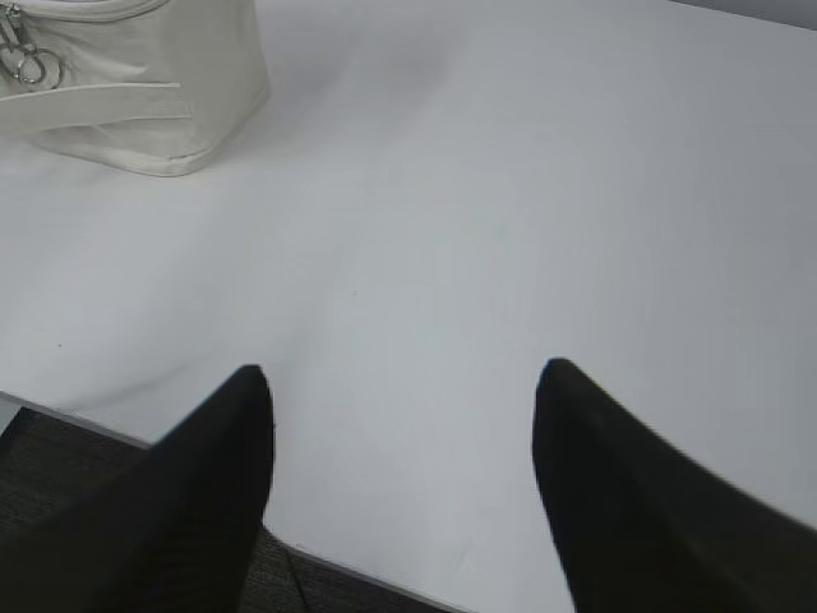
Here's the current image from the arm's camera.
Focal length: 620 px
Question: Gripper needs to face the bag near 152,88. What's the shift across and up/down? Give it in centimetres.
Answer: Left by 15.2cm / up by 2.1cm.

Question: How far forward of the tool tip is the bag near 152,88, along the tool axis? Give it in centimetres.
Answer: 31.5cm.

